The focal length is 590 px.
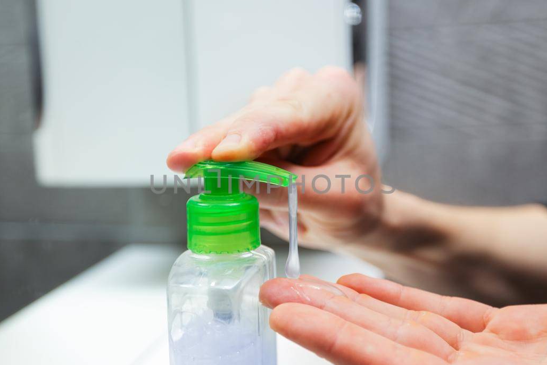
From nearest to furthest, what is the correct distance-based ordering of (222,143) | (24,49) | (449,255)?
(222,143) < (24,49) < (449,255)

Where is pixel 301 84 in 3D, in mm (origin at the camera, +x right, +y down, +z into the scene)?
(21, -72, 438)

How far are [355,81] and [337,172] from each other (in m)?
0.18

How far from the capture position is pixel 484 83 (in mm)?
843

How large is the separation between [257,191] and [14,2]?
19 cm

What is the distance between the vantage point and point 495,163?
862 mm

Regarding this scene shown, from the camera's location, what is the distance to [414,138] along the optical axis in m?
0.87

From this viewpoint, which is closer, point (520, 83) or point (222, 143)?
point (222, 143)

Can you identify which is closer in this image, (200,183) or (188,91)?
(200,183)

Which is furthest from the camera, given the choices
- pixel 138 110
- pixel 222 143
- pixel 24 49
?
pixel 138 110

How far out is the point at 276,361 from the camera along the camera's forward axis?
1.12 ft

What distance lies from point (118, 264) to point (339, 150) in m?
0.23

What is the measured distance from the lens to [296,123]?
36 cm

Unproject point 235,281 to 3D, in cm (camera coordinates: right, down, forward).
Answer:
(-2, 5, 30)

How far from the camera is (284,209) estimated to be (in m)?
0.38

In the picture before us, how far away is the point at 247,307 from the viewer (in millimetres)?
304

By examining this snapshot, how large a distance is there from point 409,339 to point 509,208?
1.95 feet

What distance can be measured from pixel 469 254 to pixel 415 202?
3.2 inches

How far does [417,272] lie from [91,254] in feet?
1.04

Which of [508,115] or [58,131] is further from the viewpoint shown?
[508,115]

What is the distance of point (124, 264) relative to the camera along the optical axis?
544 millimetres

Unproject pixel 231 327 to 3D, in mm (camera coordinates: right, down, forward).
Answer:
(-21, 73, 299)

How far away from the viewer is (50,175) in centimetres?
41
